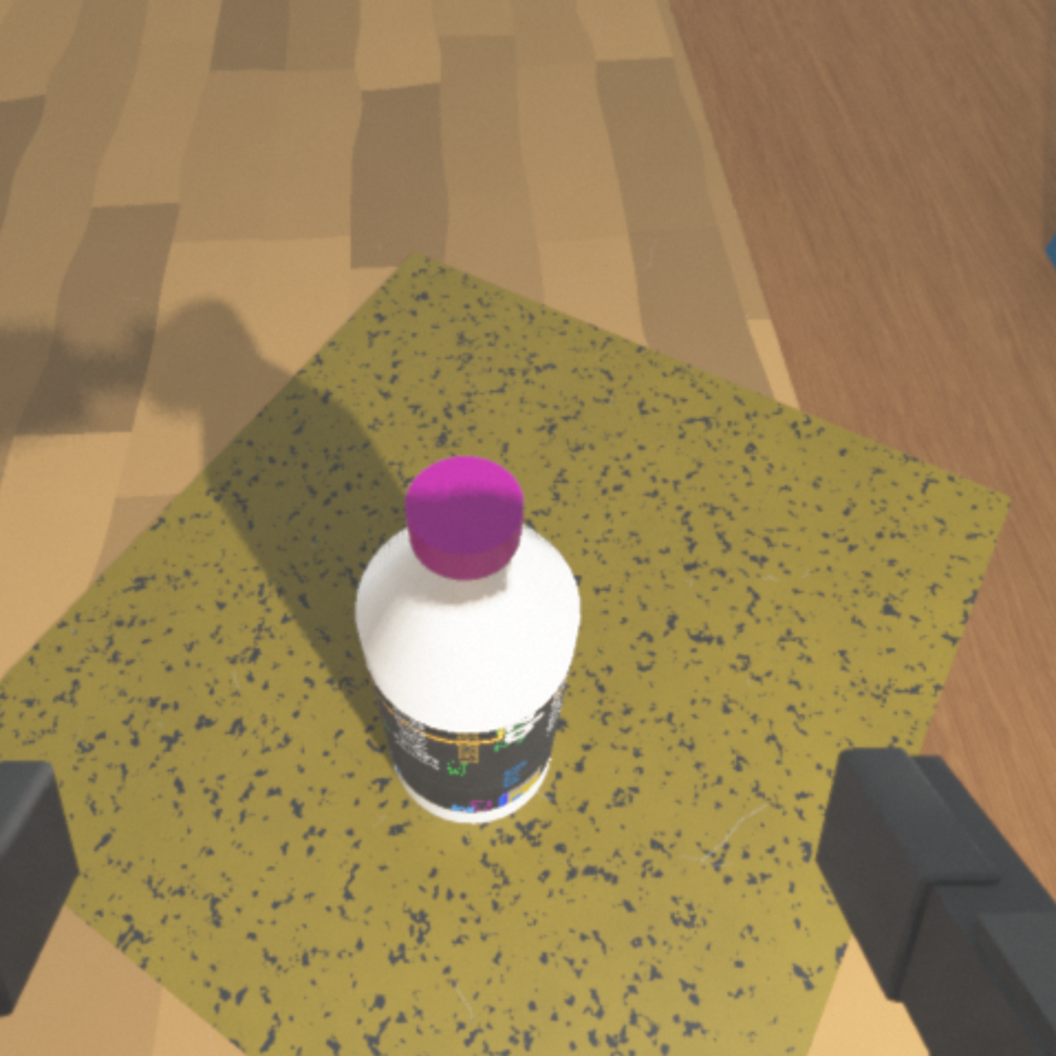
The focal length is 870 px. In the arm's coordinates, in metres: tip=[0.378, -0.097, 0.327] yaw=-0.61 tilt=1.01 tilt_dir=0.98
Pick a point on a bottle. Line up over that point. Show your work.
Bottle: at (468, 642)
Going straight down, the gripper lands at: (467, 980)
Gap right in the image ≈ 0.004 m
Gap up in the image ≈ 0.069 m
Image right, in the arm's axes = (cos(yaw), sin(yaw)) = (cos(-0.61), sin(-0.61)) = (0.820, -0.573)
Image up, in the arm's axes = (-sin(yaw), cos(yaw)) = (0.573, 0.820)
Move = gap right × image right + gap up × image up = 0.004 × (0.820, -0.573) + 0.069 × (0.573, 0.820) = (0.043, 0.054) m
Goal = tip + move = (0.378, -0.097) + (0.043, 0.054) = (0.421, -0.043) m
Distance to move = √(0.043² + 0.054²) = 0.069 m
Lined up before the move (within 0.02 m)? 0.069 ≥ 0.02, so no
